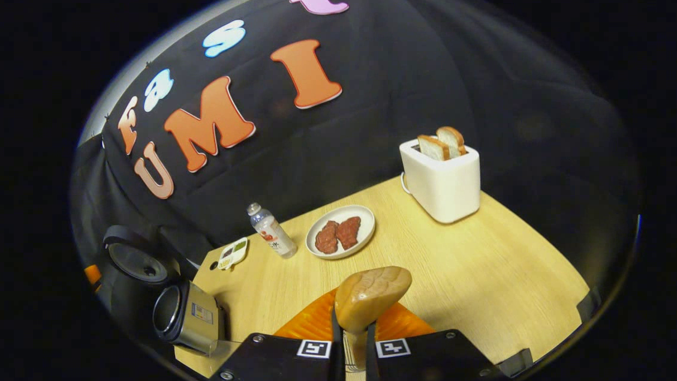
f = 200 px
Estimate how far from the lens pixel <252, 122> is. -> 56.9 centimetres
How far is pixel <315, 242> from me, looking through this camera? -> 50.2 centimetres
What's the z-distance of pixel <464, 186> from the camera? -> 31.2 centimetres
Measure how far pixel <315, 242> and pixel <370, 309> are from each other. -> 44.2 centimetres
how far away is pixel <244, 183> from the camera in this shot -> 66.8 centimetres
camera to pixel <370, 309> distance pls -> 7.7 centimetres
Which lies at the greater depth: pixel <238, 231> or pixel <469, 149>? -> pixel <238, 231>
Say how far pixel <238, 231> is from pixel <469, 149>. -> 88.9 centimetres
